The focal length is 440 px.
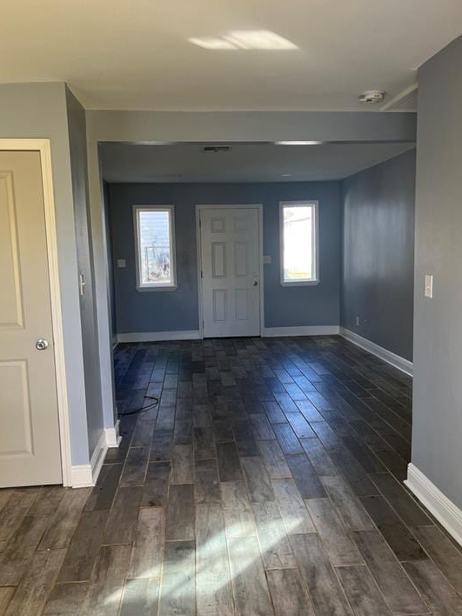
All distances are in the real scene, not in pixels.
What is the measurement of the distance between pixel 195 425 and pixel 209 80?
2.52m

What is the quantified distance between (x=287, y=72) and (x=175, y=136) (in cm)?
91

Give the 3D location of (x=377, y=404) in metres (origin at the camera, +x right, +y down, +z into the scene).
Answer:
(1.32, 0.87, 3.98)

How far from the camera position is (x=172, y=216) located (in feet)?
22.0

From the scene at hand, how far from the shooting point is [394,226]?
513 cm

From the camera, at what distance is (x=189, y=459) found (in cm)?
304

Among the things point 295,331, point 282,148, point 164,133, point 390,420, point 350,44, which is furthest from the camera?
point 295,331

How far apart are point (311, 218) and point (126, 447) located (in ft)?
16.1

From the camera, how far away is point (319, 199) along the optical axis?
690cm

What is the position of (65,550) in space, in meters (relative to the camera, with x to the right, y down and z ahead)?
(-0.80, 1.18, 2.15)

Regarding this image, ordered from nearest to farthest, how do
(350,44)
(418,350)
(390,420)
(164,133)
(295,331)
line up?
1. (350,44)
2. (418,350)
3. (164,133)
4. (390,420)
5. (295,331)

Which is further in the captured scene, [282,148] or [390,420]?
[282,148]

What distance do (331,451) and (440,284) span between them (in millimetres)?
1441

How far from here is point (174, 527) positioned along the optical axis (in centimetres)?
230

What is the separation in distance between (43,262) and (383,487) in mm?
2390

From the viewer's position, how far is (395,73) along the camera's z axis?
2451mm

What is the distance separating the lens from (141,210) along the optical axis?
21.9 feet

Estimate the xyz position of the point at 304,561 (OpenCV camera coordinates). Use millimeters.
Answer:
(335, 1160, 2025)

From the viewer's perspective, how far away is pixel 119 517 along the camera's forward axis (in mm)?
2405

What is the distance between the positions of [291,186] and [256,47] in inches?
193

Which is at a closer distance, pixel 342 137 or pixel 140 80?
pixel 140 80

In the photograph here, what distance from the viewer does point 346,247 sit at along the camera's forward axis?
265 inches
